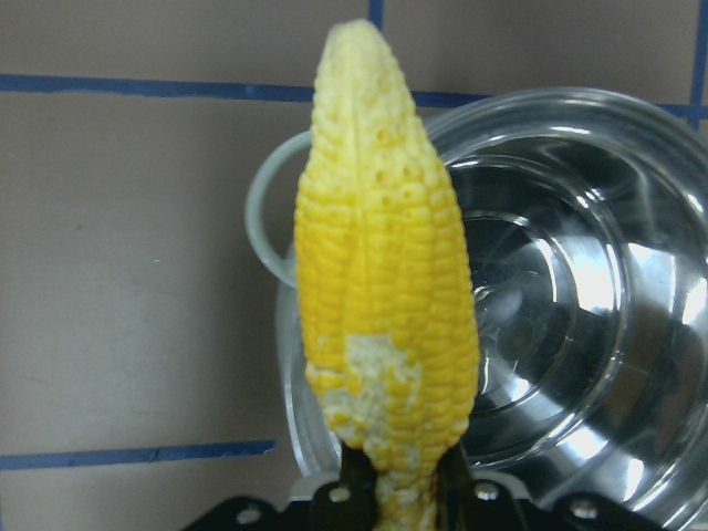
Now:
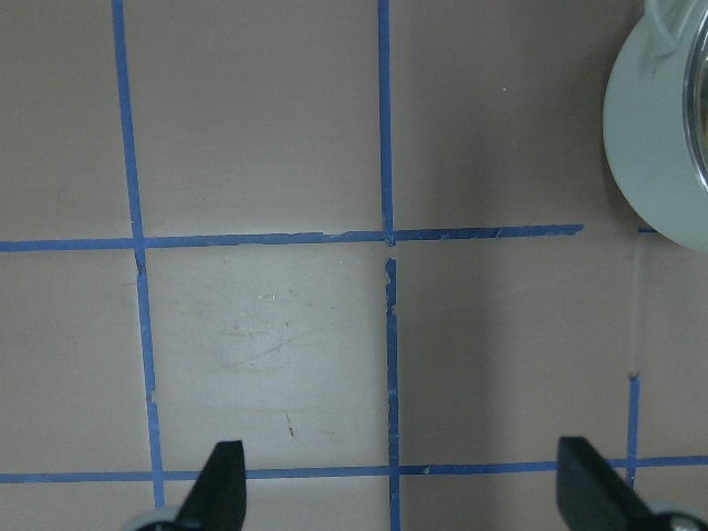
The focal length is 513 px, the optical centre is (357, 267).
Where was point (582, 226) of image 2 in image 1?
[273, 443]
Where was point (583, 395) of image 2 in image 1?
out of view
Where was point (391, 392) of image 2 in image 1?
out of view
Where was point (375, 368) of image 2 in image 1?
out of view
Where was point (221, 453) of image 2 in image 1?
on the gripper
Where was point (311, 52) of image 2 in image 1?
out of view
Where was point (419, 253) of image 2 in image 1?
[40, 485]
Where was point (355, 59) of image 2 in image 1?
out of view
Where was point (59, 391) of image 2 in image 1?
out of view
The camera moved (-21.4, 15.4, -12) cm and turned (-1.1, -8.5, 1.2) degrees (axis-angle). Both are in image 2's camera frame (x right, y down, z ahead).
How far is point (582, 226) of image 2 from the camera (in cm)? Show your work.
In image 1: (273, 443)
Lens distortion: small
Without the rotation = (273, 443) rotated by (1.1, 8.5, -1.2) degrees = (354, 431)
Disparity in x = 354 - 582 = -228 px
Pixels from centre = 354 - 357 = -3 px
Depth = (focal length * move right - pixels from centre * move ahead) / disparity = (513 * (-21.4) - (-3) * (-12)) / (-228) = (-10978.2 - 36) / (-228) = -11014.2 / (-228) = 48.3 cm
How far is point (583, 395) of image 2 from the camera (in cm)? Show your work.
In image 1: out of view, so can't triangulate
Depth by eye ~ 50.8 cm
